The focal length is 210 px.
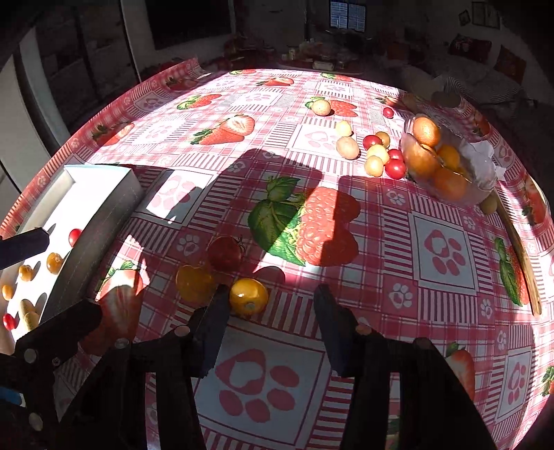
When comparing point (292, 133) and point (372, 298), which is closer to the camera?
point (372, 298)

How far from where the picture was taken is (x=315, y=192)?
0.17 m

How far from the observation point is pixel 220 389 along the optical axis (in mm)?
94

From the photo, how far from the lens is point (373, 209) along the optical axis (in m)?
0.16

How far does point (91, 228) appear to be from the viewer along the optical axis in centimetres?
12.6

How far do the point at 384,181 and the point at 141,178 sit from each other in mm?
257

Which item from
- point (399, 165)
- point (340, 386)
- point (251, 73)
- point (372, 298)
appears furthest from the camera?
point (251, 73)

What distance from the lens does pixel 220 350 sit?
0.353 ft

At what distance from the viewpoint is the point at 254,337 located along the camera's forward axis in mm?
112

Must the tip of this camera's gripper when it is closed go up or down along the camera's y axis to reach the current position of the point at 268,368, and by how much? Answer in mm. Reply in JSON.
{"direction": "down", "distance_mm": 36}

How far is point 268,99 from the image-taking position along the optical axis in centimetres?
29.9

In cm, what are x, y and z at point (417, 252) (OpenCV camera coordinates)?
(11.1, 1.2, 13.5)

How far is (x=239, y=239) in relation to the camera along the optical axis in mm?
150

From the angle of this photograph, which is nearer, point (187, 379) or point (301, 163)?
point (187, 379)

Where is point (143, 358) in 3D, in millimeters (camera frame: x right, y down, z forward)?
(-47, 45, 58)

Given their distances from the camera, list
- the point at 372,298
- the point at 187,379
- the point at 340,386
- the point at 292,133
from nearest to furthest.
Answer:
1. the point at 187,379
2. the point at 340,386
3. the point at 372,298
4. the point at 292,133

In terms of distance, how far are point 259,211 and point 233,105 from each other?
24.1 centimetres

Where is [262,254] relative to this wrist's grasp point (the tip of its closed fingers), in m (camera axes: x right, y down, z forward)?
(-0.007, -0.024, 0.013)

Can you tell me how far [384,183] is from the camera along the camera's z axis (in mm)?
178

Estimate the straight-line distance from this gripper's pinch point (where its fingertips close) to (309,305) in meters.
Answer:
0.02

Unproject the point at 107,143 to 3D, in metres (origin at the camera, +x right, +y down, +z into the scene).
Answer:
(-0.298, -0.169, 0.274)

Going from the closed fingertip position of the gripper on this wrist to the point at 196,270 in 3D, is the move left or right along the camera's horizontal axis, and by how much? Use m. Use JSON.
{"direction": "left", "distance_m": 0.044}

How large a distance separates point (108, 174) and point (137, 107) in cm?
29.3

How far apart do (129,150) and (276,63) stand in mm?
1831

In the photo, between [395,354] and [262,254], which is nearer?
[395,354]

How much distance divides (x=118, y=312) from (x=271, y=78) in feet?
1.69

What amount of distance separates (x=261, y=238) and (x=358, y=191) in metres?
0.10
